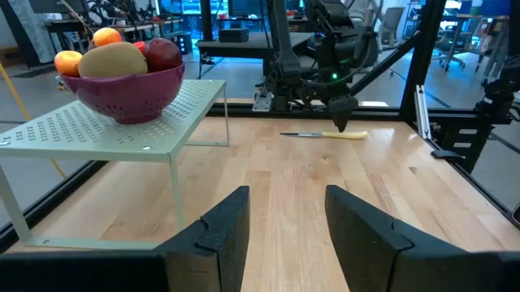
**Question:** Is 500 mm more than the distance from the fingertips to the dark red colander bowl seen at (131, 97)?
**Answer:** yes

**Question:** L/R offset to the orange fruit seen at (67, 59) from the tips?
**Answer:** 228 mm to the left

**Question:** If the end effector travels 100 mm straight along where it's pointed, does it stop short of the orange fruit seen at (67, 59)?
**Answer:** yes

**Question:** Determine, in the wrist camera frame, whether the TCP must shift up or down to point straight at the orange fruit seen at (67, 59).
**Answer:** up

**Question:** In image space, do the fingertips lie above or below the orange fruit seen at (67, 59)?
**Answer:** below

